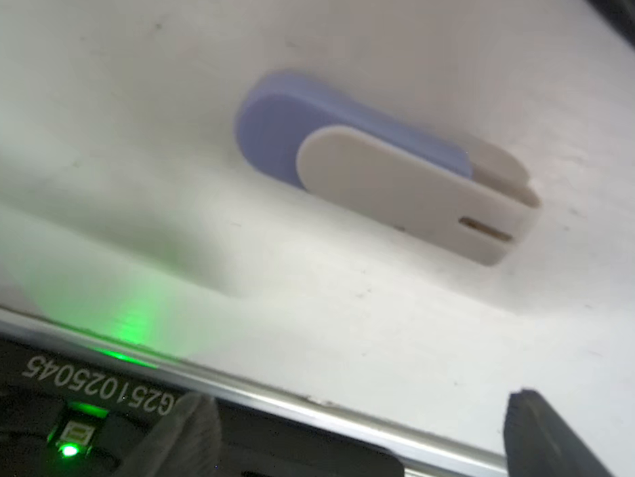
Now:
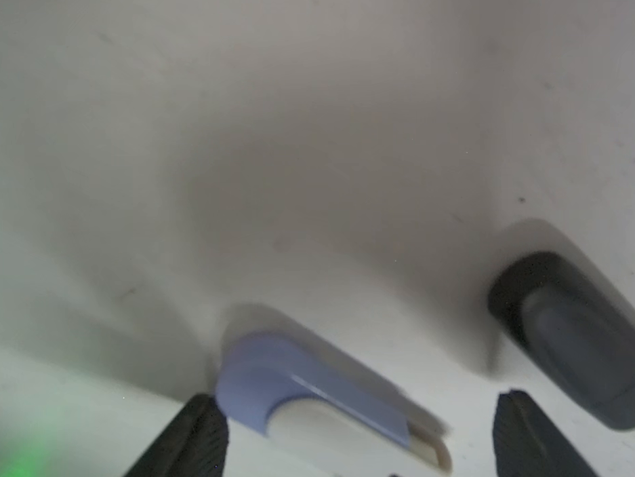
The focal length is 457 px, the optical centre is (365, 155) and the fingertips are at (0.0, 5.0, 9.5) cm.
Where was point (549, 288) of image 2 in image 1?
out of view
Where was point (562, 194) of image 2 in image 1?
out of view
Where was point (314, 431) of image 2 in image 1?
[352, 168]
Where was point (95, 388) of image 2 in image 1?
[152, 160]
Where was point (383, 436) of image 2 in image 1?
[439, 167]
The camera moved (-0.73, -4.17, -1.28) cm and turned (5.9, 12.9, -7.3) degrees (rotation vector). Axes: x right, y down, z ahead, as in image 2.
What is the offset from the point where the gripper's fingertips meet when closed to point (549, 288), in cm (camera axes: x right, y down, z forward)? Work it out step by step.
In image 1: out of view, so can't triangulate
Depth ≈ 8.1 cm
Right of the camera ≈ 3.3 cm
Down from the camera ≈ 2.2 cm
Offset = (right, down, depth) - fingertips = (3.3, 2.2, 8.1) - (0.0, 5.0, 9.5) = (3.3, -2.8, -1.4) cm
Between the fingers? no
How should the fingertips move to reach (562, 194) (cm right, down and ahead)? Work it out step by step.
In image 1: out of view, so can't triangulate
Depth ≈ 8.2 cm
Right of the camera = (x - centre x) · depth / focal length = (562 - 365) · 8.2 / 457 = 3.5 cm
Down from the camera = (y - centre y) · depth / focal length = (194 - 155) · 8.2 / 457 = 0.7 cm
Offset = (right, down, depth) - fingertips = (3.5, 0.7, 8.2) - (0.0, 5.0, 9.5) = (3.5, -4.3, -1.3) cm
Between the fingers? no
